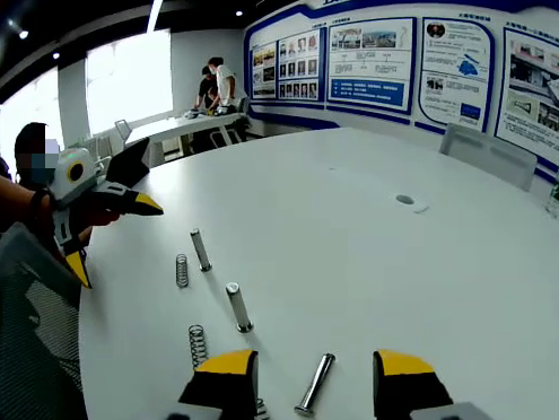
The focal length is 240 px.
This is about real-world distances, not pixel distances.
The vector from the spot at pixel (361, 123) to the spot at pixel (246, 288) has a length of 257.2 cm.
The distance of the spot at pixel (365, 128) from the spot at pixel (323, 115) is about 68.9 cm.
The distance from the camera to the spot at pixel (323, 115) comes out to 288.3 cm.
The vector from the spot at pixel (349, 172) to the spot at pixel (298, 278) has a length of 38.0 cm.
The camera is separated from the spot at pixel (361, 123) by 241.4 cm.
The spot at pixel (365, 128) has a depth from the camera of 239.4 cm.
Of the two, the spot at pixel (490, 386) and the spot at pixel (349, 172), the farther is the spot at pixel (349, 172).
